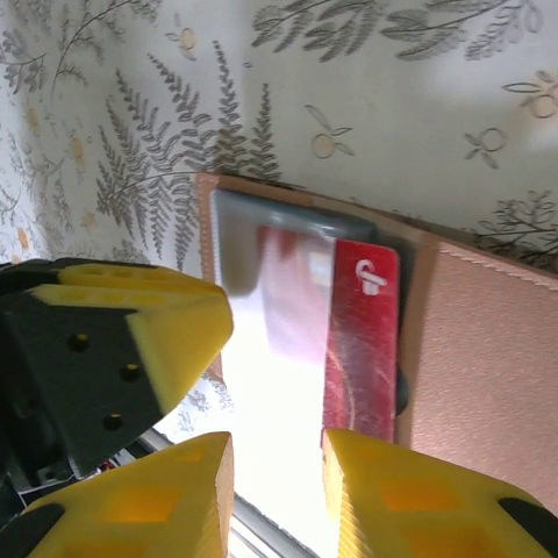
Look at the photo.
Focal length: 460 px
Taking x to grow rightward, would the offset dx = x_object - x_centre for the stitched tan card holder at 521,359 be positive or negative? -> positive
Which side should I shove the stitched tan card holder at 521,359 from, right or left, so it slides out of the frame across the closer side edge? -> left
